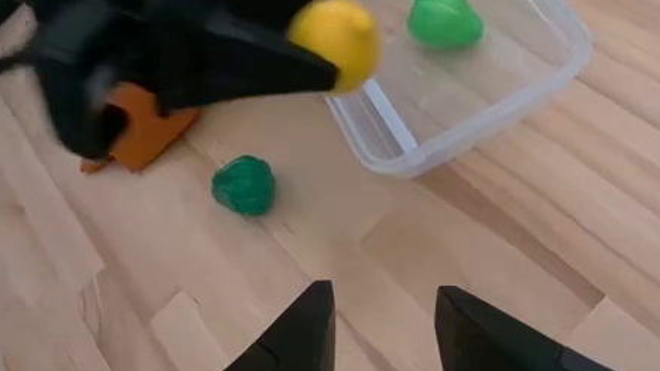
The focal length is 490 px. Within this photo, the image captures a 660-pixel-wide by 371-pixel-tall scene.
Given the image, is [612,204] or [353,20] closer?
[353,20]

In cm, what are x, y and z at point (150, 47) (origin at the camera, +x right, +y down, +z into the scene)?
(-7.3, -5.6, 20.2)

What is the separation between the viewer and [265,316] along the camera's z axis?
38.9 cm

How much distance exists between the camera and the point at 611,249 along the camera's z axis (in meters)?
0.33

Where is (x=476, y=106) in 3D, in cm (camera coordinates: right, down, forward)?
(11.9, -6.3, 40.0)

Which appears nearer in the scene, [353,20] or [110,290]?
[353,20]

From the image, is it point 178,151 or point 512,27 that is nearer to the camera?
point 512,27

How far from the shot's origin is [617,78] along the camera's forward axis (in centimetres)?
37.2

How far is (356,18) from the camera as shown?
217mm

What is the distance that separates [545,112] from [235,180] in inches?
9.84

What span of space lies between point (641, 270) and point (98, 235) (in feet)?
1.53

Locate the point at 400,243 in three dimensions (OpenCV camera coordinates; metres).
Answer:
(0.055, 0.045, 0.376)

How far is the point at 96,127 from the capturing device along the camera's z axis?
0.19m

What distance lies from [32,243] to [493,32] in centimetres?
49.4

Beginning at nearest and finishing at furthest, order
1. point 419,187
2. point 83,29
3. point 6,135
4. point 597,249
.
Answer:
point 83,29
point 597,249
point 419,187
point 6,135

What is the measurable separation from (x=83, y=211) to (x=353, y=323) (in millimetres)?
311

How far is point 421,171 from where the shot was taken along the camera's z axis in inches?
15.23

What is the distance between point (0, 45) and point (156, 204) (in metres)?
0.38

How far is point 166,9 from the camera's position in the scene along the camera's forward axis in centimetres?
19.6

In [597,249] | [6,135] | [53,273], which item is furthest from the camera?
[6,135]

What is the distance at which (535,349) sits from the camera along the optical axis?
0.07m

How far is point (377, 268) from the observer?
0.37 m

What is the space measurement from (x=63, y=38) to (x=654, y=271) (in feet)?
1.16
